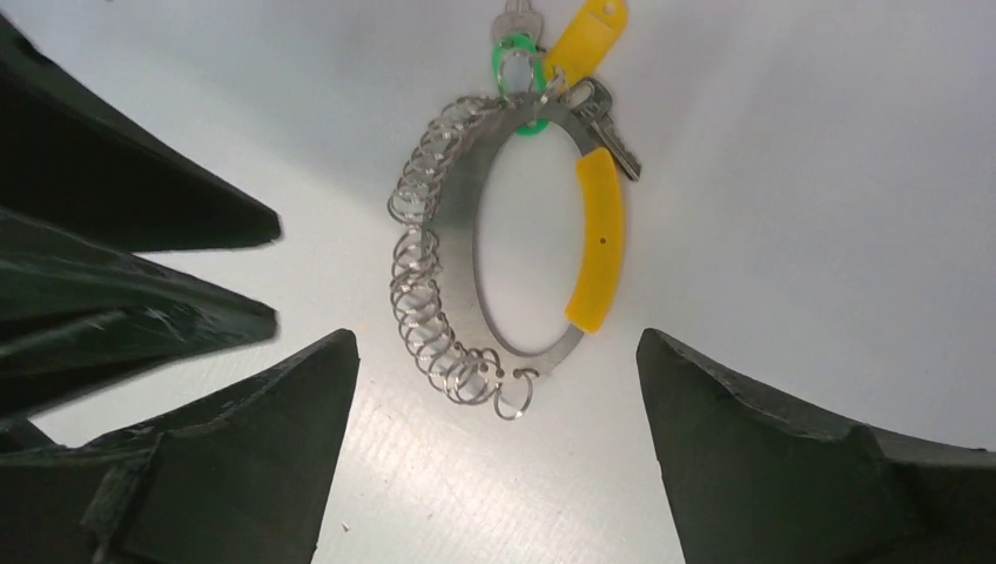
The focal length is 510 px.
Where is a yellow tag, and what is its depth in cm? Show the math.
Location: (592, 32)
Edges: (568, 27), (604, 55)
Size in pixels = sqrt((604 - 568)^2 + (55 - 27)^2) = 46 px
Real size: about 2.2 cm
Depth = focal length * real size / size in pixels = 510 * 2.2 / 46 = 24.4 cm
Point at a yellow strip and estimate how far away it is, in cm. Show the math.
Location: (590, 304)
Edges: (591, 332), (604, 148)
Size in pixels = sqrt((604 - 591)^2 + (332 - 148)^2) = 184 px
Real size: about 8.1 cm
Depth = focal length * real size / size in pixels = 510 * 8.1 / 184 = 22.5 cm
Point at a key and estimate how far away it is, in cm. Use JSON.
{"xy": [590, 96], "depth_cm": 22.7}
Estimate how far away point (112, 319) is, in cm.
12.5
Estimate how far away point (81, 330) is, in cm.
12.5
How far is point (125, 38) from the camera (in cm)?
29.9
